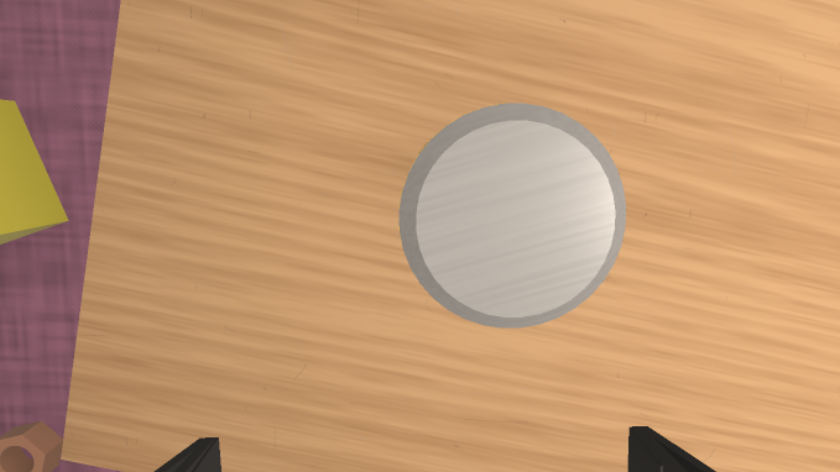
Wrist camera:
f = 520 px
How far off are the gripper fingertips from the can, in cm? Roughly 6.0 cm.
Tell me the gap between the fingertips and pixel column 140, row 248. I need it in cm. Roughly 19.8 cm.
Current distance from fingertips to the nut, in cm? Roughly 26.2 cm.
How much further along its pointing direction must the tool tip go to reach the level of pixel column 291, row 400, in cm? Roughly 14.0 cm.
